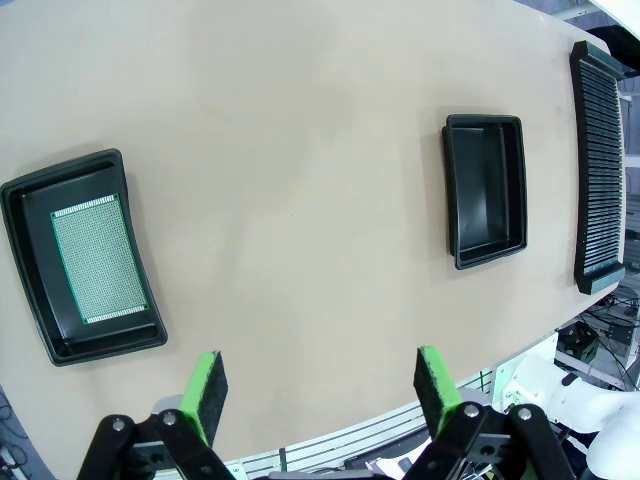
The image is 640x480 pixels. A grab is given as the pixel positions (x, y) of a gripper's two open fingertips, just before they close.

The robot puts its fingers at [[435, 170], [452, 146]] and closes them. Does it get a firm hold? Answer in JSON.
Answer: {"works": false, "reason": "off_balance"}

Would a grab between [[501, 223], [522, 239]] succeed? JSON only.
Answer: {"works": true}

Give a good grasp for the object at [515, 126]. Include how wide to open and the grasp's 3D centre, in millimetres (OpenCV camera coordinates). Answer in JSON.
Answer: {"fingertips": [[486, 139], [487, 105]], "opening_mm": 49, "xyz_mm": [225, -166, 435]}

